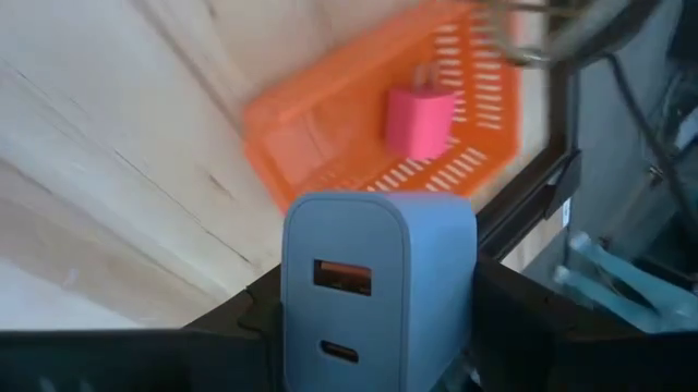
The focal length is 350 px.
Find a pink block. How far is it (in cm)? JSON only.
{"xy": [420, 120], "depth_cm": 20.7}
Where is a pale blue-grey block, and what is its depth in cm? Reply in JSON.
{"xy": [375, 285], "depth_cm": 6.6}
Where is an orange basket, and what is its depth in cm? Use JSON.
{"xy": [326, 130], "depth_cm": 20.7}
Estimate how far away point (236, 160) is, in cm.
18.9
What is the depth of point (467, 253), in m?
0.082
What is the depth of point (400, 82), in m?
0.219
